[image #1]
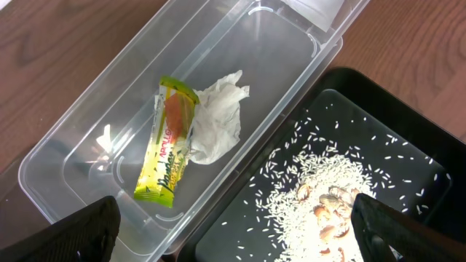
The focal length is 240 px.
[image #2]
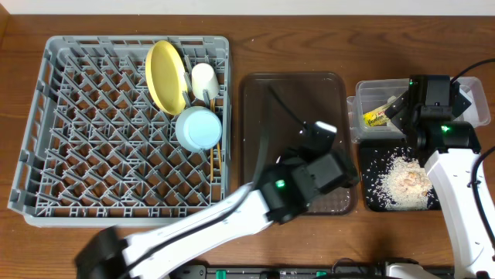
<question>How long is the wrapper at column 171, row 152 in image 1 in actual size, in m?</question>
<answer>0.128 metres</answer>
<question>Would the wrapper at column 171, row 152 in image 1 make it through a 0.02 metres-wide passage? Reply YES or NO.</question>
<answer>NO</answer>
